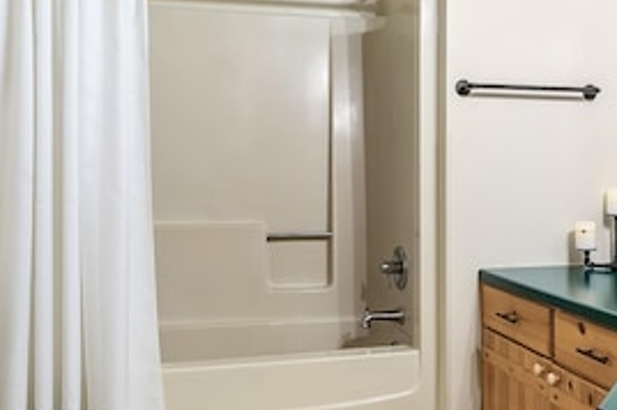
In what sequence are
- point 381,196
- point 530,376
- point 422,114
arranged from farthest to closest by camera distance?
point 381,196, point 422,114, point 530,376

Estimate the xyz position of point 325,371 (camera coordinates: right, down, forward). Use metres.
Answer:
(0.07, 0.61, 2.56)

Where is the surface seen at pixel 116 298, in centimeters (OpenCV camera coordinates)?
(-60, 29, 226)

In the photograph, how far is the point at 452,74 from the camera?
8.16ft

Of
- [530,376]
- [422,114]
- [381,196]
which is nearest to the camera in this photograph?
[530,376]

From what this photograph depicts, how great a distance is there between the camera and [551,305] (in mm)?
2056

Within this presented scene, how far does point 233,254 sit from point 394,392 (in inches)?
46.7

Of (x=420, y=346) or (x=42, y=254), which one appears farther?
(x=420, y=346)

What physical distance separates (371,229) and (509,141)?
1.06 m

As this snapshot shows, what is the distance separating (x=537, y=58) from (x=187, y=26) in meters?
1.72

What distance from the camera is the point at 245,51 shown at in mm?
3447

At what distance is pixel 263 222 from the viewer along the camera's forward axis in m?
3.50

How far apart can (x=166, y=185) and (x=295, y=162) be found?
64 cm

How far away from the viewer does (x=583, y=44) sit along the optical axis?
258 centimetres

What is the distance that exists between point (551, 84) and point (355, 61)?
3.94ft

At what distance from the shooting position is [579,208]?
2591 mm

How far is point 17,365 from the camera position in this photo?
2219 millimetres

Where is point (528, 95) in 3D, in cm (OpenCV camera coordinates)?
(85, -42, 254)

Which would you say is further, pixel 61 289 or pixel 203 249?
pixel 203 249

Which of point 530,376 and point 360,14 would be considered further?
point 360,14

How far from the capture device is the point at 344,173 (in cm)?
352

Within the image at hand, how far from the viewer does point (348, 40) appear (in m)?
3.51

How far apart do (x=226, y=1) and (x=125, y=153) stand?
1436mm
